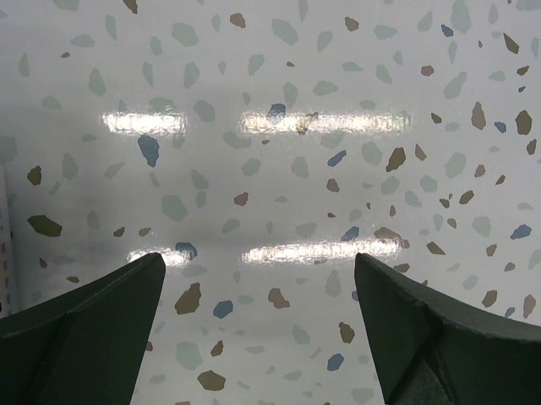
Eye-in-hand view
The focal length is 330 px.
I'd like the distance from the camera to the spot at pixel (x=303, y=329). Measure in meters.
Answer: 0.252
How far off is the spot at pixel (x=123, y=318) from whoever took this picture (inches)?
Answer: 4.2
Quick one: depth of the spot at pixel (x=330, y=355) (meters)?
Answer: 0.259
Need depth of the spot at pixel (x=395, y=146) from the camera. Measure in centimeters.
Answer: 24.4
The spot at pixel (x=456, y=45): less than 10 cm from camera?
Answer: no
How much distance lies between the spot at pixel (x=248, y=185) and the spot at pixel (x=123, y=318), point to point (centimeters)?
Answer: 13.8
